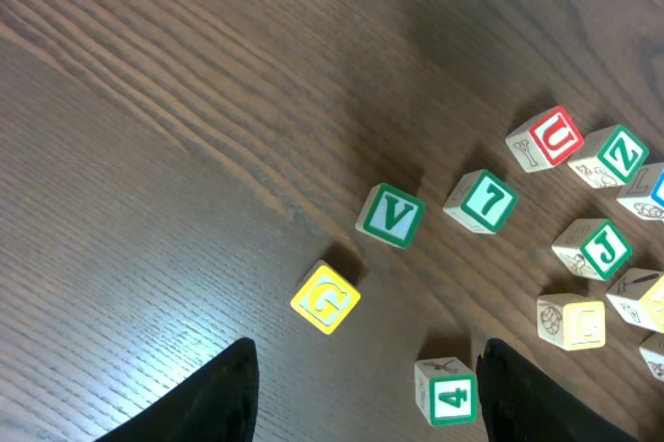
Q1. With x set to the yellow cube at (326, 300)'s center column, would img[:, :x] contain the green-edged cube at (481, 201)'s center?
A1. No.

Q2. Should a person facing the camera turn right to look at the green-edged cube at (481, 201)?
A2. No.

